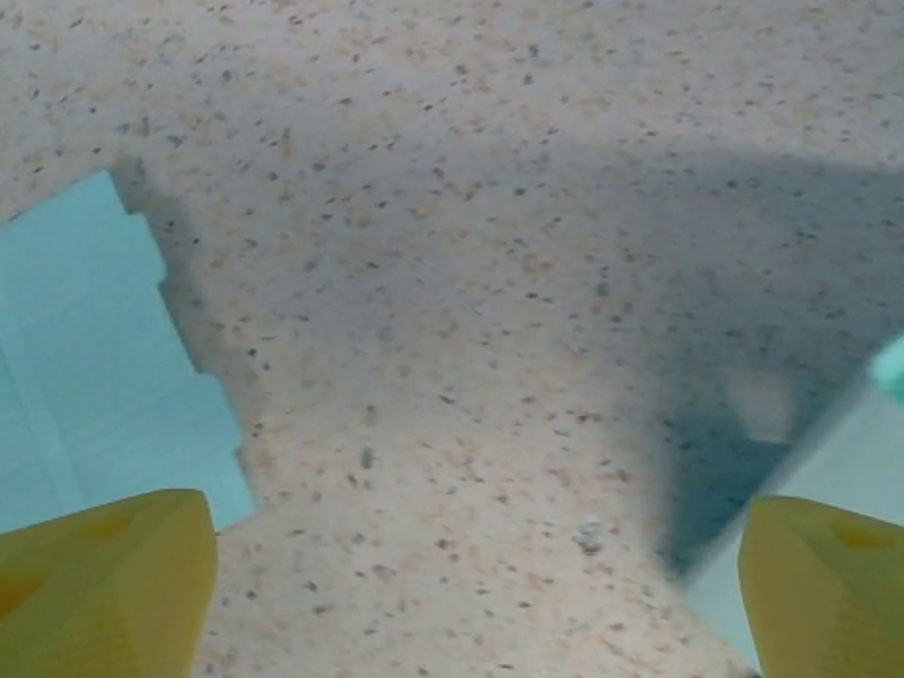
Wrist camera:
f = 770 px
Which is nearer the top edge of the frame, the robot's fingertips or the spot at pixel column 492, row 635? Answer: The robot's fingertips are nearer the top of the frame than the spot at pixel column 492, row 635.
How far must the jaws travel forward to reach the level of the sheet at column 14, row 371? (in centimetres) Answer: Looks like 8.5 cm.
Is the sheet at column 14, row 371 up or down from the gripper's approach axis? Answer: It's down.
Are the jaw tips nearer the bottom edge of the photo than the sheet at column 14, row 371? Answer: Yes.
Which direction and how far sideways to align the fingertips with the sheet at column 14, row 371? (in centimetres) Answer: I'd say 11.5 cm to the left.
